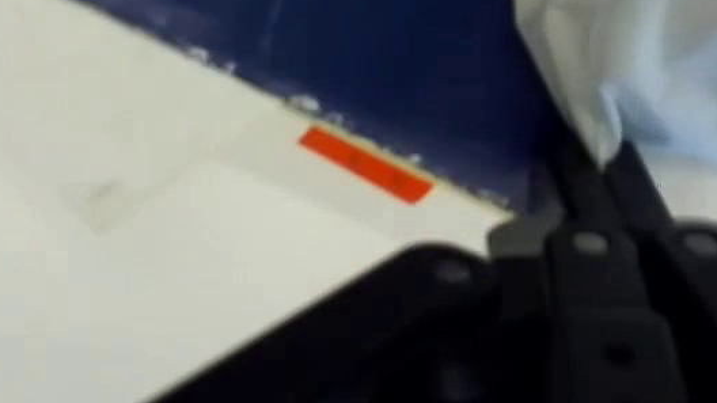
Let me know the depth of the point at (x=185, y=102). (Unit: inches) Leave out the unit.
6.4
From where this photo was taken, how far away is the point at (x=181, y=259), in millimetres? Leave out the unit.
218
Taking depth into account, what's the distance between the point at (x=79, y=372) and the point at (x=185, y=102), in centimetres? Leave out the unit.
9.2
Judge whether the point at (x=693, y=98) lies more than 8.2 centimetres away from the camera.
yes
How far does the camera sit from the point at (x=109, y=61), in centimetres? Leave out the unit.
15.7
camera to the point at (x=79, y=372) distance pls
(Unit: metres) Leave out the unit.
0.229
